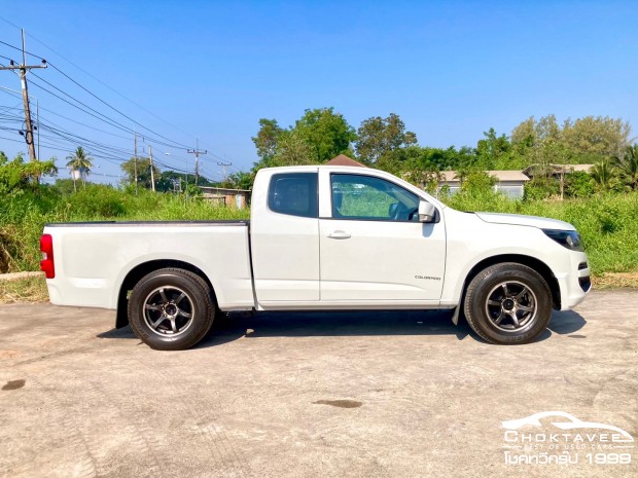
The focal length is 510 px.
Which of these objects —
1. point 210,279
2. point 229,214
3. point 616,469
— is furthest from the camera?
point 229,214

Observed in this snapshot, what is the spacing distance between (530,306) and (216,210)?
11.0 m

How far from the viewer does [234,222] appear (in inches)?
210

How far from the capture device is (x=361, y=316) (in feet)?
21.8

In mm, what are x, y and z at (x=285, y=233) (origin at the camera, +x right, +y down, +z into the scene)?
(-335, -52, 5100)

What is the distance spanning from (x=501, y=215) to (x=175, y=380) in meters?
3.66

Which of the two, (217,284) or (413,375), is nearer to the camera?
(413,375)

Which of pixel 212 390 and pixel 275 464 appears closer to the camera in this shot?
pixel 275 464

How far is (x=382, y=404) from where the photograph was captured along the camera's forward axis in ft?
12.4

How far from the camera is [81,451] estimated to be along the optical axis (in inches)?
125

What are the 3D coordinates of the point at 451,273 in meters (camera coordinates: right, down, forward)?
(1.33, 0.35, 5.15)

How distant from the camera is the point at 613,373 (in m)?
4.30

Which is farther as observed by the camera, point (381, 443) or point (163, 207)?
point (163, 207)

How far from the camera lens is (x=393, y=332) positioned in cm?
579

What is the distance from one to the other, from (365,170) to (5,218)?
31.4 ft

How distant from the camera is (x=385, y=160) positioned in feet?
222

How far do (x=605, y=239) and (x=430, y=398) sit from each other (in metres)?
8.67

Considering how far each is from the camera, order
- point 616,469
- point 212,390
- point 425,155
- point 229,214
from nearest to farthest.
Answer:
point 616,469, point 212,390, point 229,214, point 425,155

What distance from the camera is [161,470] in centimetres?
295

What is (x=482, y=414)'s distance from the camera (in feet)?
11.8

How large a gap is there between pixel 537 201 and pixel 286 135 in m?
54.9

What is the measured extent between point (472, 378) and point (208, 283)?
274 centimetres

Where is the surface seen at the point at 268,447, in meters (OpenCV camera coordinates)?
(-0.32, 1.31, 3.19)
